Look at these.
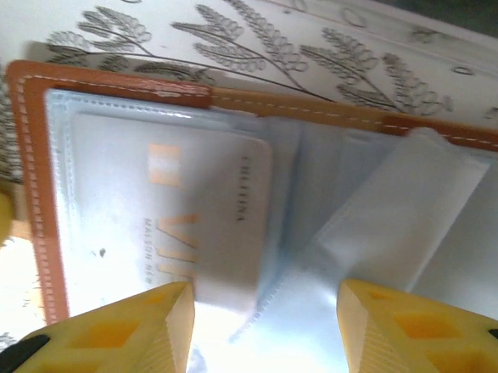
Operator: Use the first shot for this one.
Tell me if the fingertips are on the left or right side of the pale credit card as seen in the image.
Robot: Right
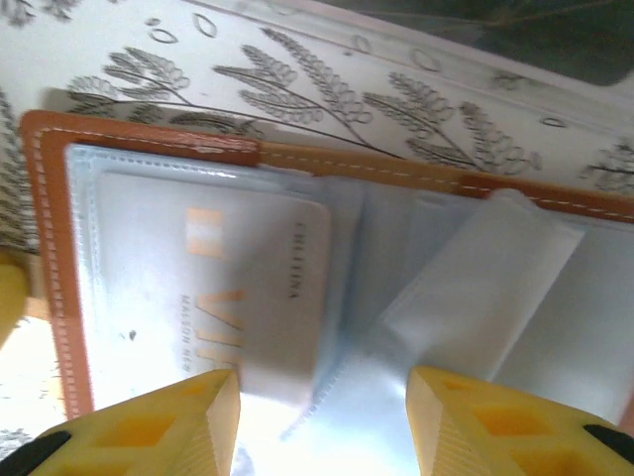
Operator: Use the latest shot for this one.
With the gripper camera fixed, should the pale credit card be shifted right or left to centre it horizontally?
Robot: Right
